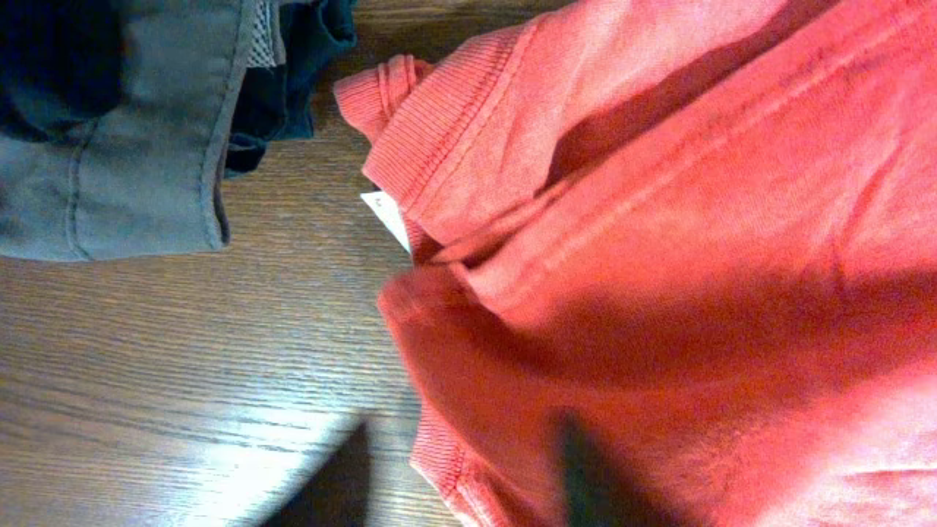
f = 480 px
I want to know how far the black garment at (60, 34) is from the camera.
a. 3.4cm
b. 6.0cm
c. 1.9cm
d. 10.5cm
d
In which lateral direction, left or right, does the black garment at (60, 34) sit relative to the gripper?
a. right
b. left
b
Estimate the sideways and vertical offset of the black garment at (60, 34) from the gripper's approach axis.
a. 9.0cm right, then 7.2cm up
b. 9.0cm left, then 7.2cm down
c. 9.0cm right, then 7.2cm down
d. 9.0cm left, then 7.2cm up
d
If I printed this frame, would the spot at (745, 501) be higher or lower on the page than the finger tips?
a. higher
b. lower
b
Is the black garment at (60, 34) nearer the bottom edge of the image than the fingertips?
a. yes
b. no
b
